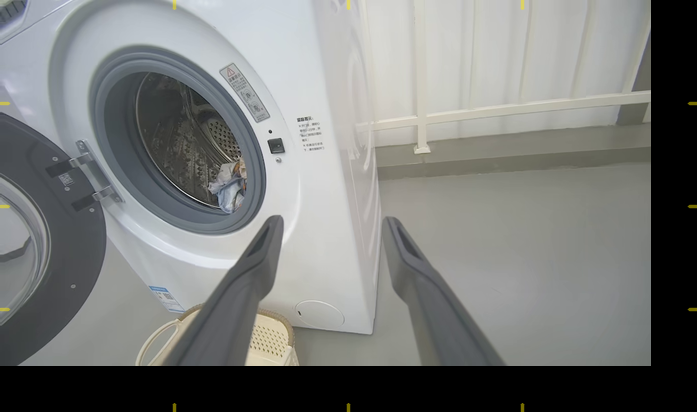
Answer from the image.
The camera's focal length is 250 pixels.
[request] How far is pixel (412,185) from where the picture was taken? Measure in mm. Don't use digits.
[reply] One thousand sixty millimetres
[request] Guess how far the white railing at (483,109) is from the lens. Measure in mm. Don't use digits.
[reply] Nine hundred eighty-five millimetres
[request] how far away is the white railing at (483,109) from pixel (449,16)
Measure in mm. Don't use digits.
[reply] Three hundred seventy-eight millimetres
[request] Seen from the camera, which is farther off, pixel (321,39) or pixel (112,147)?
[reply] Pixel (112,147)
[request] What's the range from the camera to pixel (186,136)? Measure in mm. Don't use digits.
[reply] Six hundred ninety-six millimetres
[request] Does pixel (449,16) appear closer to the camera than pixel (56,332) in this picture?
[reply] No
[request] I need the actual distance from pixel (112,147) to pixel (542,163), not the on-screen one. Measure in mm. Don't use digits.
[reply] One thousand three hundred fifty-four millimetres
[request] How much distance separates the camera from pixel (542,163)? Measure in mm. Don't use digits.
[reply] Nine hundred forty-four millimetres
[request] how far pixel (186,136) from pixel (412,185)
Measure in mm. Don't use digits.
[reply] Eight hundred sixty-four millimetres
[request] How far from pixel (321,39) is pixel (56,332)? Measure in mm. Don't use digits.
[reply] Six hundred seventy-five millimetres
